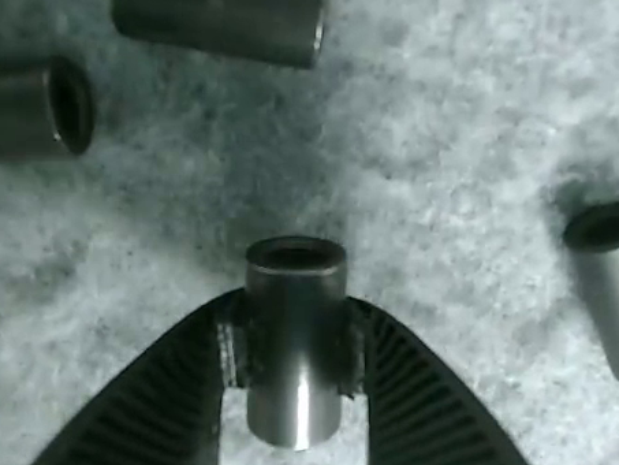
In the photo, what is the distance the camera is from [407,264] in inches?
5.03

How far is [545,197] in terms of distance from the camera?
12.1 centimetres

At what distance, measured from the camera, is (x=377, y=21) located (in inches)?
4.33

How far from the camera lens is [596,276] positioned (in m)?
0.115

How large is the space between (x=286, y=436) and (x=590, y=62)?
8.8 cm

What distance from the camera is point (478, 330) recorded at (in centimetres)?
13.3

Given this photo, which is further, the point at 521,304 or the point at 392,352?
the point at 521,304

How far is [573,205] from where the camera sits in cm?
12.2

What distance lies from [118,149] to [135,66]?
0.017m

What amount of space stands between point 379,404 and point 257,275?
0.094 feet

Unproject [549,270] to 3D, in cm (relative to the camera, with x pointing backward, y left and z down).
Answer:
(-12.7, -5.0, 0.8)

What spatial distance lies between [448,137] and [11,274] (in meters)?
0.093

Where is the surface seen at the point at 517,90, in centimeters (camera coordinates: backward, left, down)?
(-11.4, -3.9, -2.7)

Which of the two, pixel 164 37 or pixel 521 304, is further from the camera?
pixel 521 304

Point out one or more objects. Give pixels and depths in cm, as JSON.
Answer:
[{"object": "sleeve", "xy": [295, 379], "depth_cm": 10.8}]

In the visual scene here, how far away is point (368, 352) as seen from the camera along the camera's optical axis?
4.29 inches

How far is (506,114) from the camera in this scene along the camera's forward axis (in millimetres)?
115
